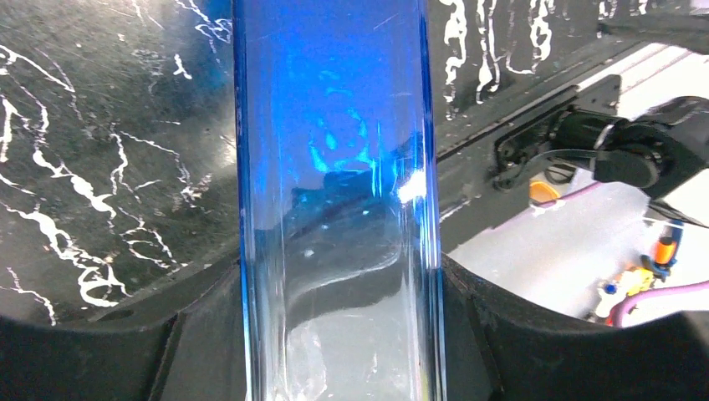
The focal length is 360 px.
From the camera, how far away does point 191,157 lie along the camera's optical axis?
0.258 m

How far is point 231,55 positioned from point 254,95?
0.165 metres

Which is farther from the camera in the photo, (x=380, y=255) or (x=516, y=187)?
(x=516, y=187)

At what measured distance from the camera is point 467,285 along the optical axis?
0.310ft

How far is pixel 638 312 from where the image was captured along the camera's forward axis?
0.725 meters

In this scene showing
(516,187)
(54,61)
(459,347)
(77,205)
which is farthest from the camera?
(516,187)

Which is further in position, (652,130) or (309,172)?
(652,130)

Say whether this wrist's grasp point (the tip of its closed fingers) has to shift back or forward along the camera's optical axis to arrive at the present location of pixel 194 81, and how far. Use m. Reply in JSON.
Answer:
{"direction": "forward", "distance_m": 0.090}

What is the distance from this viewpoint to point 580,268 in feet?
1.972

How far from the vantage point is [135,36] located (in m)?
0.216

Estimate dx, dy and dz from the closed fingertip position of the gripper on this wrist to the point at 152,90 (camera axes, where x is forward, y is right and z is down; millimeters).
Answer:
(82, -124, -91)

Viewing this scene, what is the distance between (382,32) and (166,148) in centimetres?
19.8

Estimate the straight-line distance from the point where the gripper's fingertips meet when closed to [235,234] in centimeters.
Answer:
17.4

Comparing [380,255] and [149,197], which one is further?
[149,197]

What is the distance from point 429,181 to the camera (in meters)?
0.104

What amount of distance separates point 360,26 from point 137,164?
0.673 feet

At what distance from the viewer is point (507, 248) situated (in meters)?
0.481

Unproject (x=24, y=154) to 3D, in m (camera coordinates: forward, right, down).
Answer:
(0.215, -0.195, -0.030)

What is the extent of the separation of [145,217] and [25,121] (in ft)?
0.291

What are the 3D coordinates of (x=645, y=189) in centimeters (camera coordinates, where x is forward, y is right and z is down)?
(33.3, 27.8, -1.4)

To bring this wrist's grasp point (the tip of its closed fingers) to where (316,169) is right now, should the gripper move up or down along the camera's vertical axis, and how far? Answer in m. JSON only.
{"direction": "up", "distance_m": 0.028}

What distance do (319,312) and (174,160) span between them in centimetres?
20.1

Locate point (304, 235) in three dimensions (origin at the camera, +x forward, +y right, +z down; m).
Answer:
(0.102, -0.012, 0.009)

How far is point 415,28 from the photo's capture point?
10.4cm

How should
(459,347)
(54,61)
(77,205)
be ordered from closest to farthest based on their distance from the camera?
(459,347)
(54,61)
(77,205)

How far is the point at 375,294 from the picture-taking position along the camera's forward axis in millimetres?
102

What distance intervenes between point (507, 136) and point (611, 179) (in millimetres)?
108
